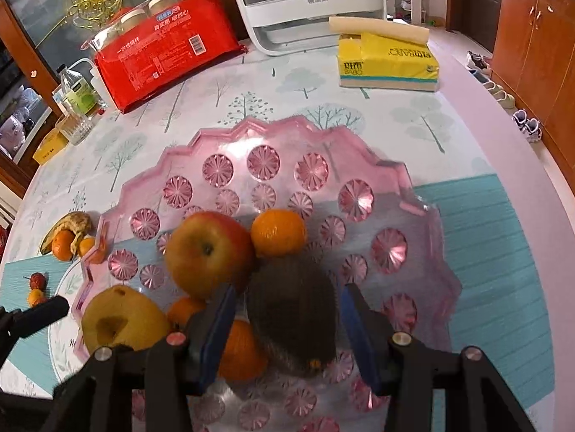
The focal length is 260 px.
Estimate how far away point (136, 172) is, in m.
0.320
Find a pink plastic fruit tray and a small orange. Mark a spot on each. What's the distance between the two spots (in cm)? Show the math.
Pink plastic fruit tray: pixel (374, 235), depth ≈ 16.2 cm
Small orange: pixel (278, 231), depth ≈ 17.4 cm
Difference across the image ≈ 6.3 cm
Depth difference = 17.4 - 16.2 = 1.2 cm
Distance = √(difference across the image² + depth difference²) = √(6.3² + 1.2²) = 6.4 cm
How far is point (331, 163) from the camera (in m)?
0.184
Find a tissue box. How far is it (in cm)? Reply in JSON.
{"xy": [371, 60], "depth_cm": 26.0}
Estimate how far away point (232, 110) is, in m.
0.334
